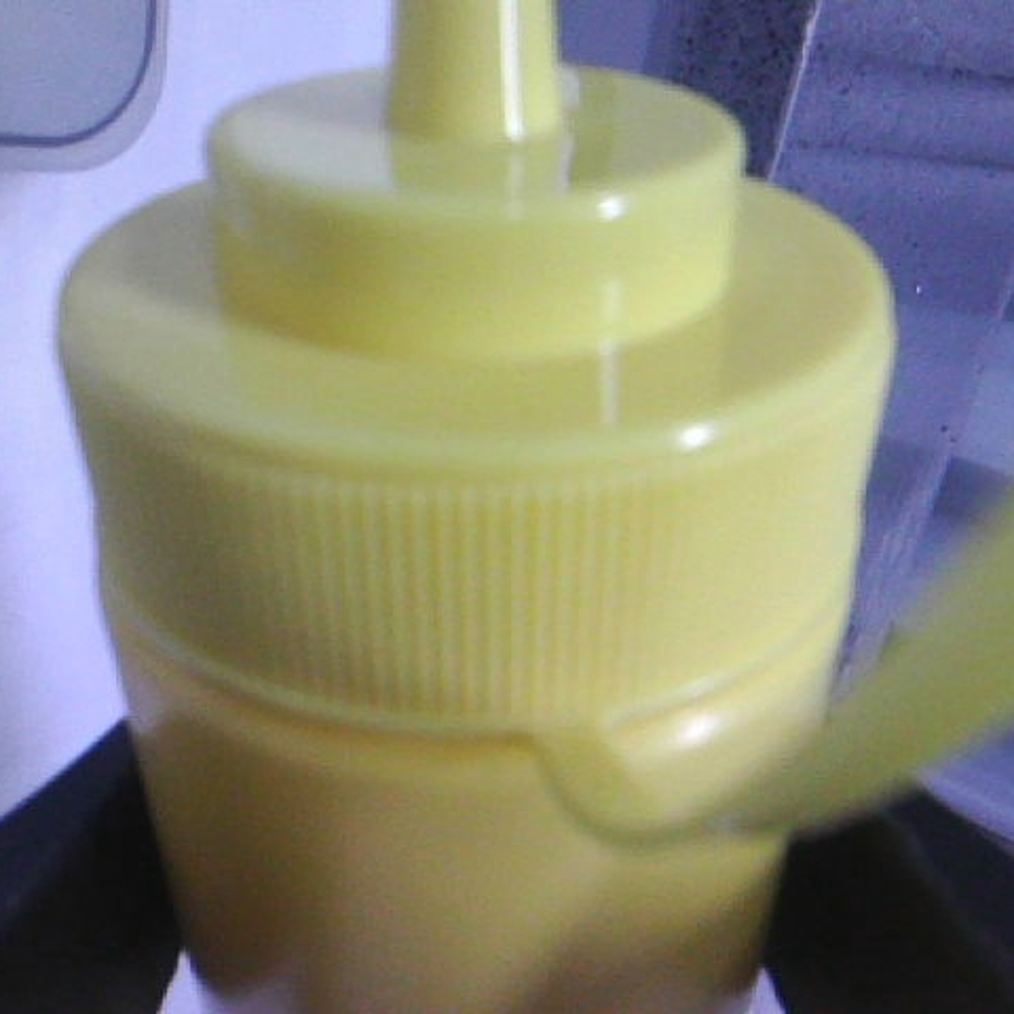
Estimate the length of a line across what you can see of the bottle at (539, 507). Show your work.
Physical span ≈ 5.3 cm
Edge pixels: (98, 507), (858, 507)
Apparent span = 858 − 98 = 760 px
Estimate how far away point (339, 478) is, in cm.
5.8
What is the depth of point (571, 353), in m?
0.066
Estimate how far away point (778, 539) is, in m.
0.068
